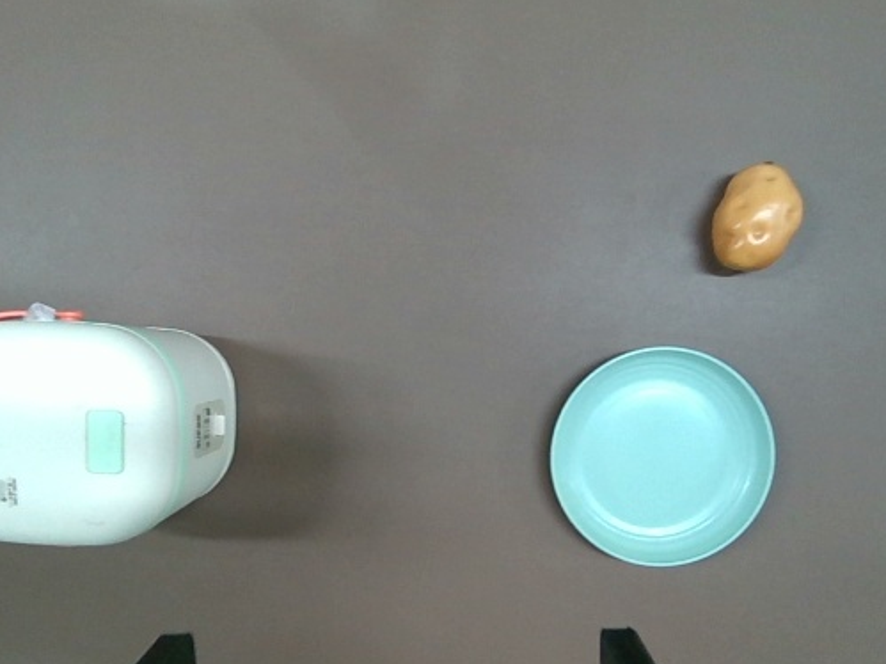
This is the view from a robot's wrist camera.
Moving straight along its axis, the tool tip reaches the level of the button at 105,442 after 31 centimeters.
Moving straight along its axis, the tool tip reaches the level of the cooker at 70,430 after 31 centimeters.
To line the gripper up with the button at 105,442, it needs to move 23 centimeters left.
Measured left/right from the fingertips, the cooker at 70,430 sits 25 centimeters left.
